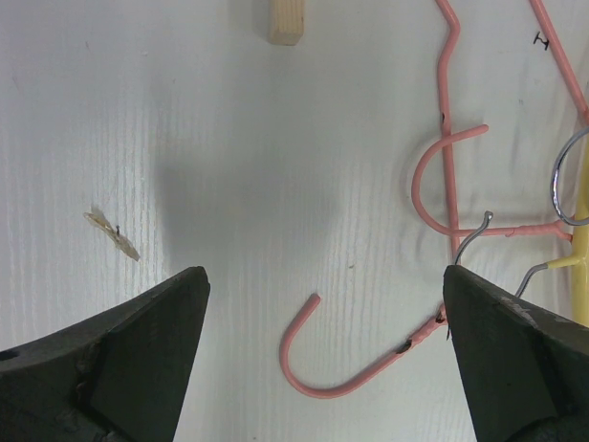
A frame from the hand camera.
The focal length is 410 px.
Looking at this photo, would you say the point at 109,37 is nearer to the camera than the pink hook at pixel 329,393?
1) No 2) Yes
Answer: 2
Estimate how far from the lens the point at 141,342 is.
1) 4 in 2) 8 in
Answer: 1
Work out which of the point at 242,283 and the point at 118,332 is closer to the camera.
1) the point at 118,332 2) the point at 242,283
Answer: 1
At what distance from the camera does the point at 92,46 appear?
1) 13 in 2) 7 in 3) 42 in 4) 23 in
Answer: 2
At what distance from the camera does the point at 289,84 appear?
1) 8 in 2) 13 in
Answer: 1
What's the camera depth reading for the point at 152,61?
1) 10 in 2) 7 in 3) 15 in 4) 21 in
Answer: 2
